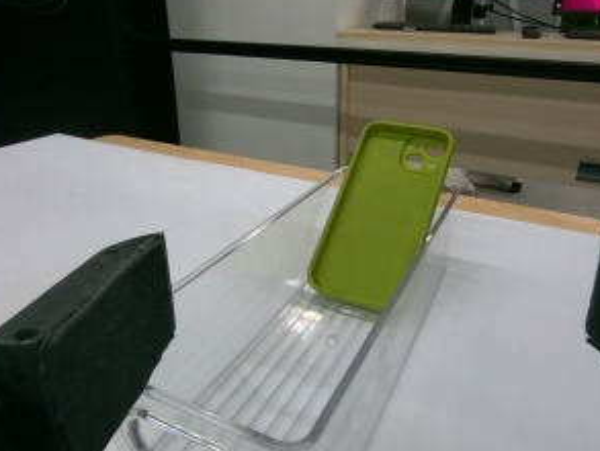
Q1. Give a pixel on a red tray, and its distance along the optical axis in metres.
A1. There isn't a red tray in this view.

